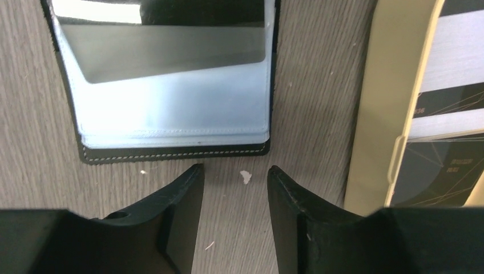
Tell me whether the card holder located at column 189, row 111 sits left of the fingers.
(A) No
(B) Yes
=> B
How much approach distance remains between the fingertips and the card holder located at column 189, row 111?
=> 1.0cm.
